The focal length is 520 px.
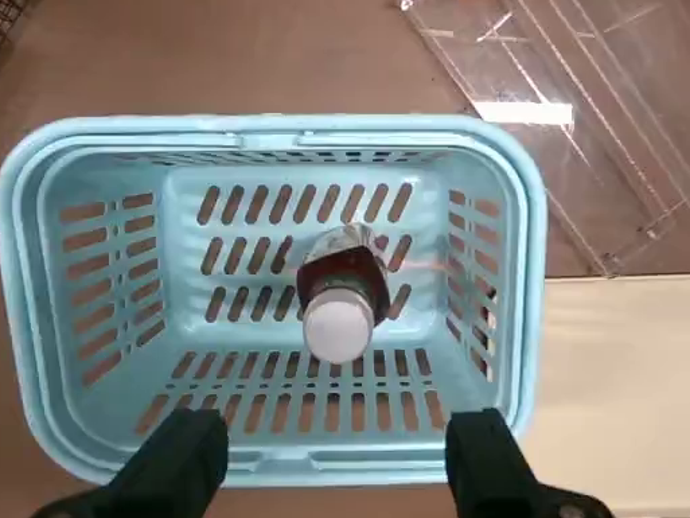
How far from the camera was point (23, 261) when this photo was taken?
31.5 cm

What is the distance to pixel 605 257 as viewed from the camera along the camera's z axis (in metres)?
0.482

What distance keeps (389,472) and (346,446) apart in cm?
3.3

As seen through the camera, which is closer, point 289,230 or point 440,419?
point 440,419

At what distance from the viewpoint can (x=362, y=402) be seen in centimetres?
41.2

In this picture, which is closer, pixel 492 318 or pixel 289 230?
pixel 492 318

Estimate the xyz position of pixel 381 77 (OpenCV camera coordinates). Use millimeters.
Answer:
(32, -160, 458)

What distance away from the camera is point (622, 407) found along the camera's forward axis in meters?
0.511

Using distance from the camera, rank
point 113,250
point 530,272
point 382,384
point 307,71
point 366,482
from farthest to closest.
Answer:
1. point 307,71
2. point 382,384
3. point 113,250
4. point 366,482
5. point 530,272

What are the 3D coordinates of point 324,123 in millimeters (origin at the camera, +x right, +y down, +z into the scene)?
(-11, -76, 293)

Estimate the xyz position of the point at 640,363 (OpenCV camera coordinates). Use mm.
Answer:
(295, 105, 501)

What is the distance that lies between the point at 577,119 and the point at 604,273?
148 millimetres

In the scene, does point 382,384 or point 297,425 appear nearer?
point 297,425

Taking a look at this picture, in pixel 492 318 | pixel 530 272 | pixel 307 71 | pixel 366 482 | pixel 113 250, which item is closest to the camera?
pixel 530 272

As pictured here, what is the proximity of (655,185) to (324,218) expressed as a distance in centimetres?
30.9

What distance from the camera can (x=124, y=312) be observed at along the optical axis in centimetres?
41.8

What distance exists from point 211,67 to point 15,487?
470 mm

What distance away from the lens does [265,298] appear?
1.637ft

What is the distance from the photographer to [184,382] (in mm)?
435

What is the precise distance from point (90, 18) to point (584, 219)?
47.5 cm

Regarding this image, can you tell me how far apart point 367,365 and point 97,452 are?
0.702ft

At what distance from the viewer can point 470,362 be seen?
1.310 ft

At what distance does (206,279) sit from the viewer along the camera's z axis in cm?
49.5
